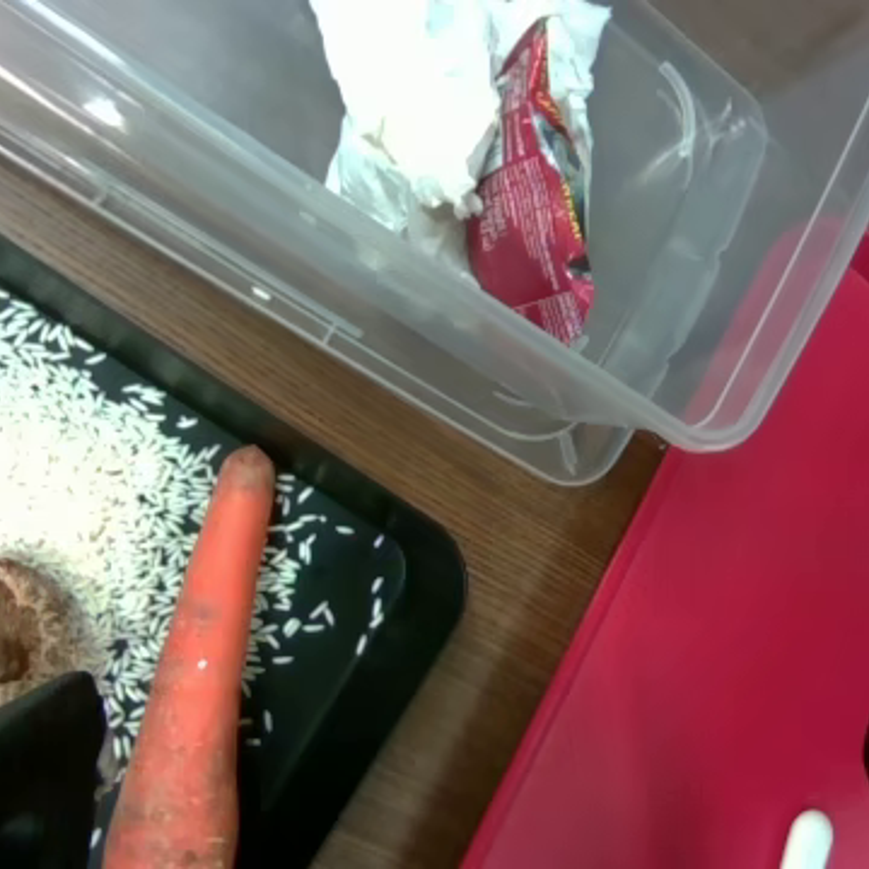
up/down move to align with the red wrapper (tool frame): 2 centimetres up
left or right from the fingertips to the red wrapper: right
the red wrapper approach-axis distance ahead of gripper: 18 centimetres
